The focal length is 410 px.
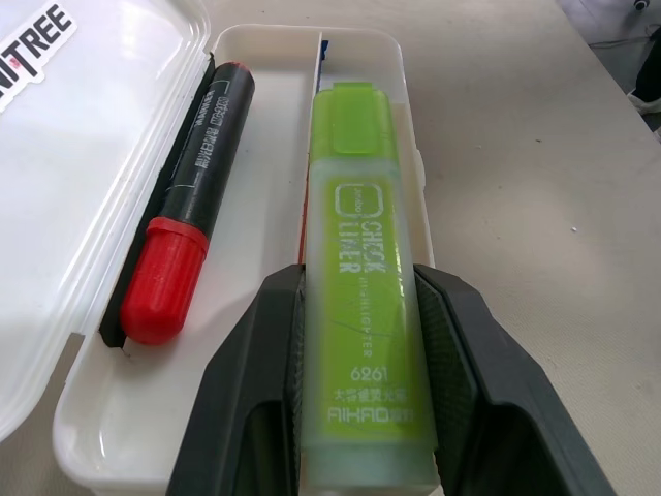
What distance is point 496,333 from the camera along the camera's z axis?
6.7 cm

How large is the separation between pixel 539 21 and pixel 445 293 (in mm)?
230

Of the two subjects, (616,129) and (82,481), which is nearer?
(82,481)

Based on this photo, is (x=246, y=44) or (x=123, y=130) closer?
(x=123, y=130)

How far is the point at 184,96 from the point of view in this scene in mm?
152

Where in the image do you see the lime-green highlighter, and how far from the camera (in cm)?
(355, 206), 9.9 cm

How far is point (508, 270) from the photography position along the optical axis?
0.127m

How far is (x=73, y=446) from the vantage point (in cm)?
8.4

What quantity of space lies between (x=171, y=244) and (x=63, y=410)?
0.046 metres

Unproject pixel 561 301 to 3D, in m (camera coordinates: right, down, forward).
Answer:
(0.070, 0.016, 0.120)

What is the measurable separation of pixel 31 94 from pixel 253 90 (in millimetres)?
82

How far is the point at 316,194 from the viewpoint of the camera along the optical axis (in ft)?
0.340

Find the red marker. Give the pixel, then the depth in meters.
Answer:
(191, 206), 0.119 meters

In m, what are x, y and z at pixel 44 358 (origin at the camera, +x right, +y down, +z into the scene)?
(-0.066, 0.025, 0.091)

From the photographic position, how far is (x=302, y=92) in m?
0.179

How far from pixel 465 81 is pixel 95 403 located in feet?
0.642

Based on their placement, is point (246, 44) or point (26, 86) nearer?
point (26, 86)

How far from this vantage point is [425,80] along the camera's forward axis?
0.628 ft

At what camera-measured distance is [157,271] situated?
105 mm
